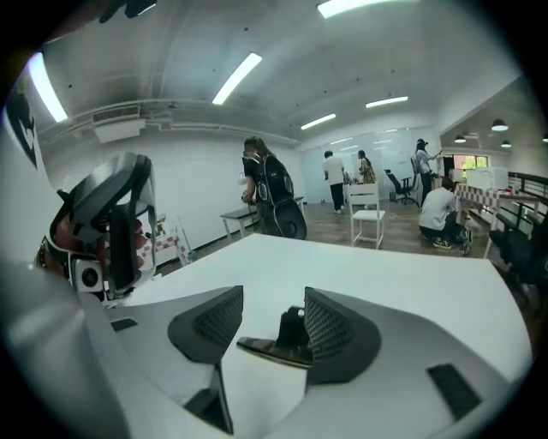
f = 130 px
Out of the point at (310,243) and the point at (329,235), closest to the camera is the point at (310,243).
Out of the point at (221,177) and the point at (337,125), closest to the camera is the point at (221,177).
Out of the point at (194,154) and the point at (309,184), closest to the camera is the point at (194,154).
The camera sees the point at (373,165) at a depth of 11.4 feet.
